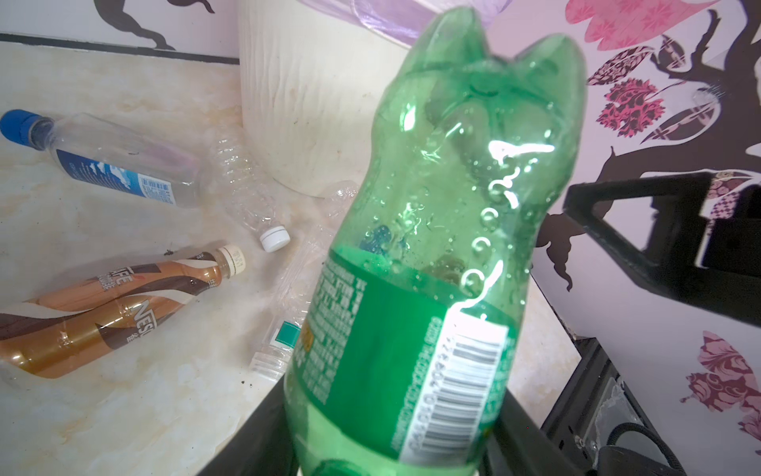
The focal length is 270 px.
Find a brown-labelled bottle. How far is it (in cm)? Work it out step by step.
Position in the image: (88, 326)
Edges: (110, 272), (133, 340)
Span in the image = √((133 − 110)² + (340 − 272)²) = 72 px
Real span ≈ 5.6 cm
Distance = focal length × real span / span in the image = 270 × 5.6 / 72 = 21.0 cm
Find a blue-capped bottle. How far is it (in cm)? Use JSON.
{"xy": [104, 154], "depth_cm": 25.6}
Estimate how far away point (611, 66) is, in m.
0.456
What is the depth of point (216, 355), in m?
0.268
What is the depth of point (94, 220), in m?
0.270
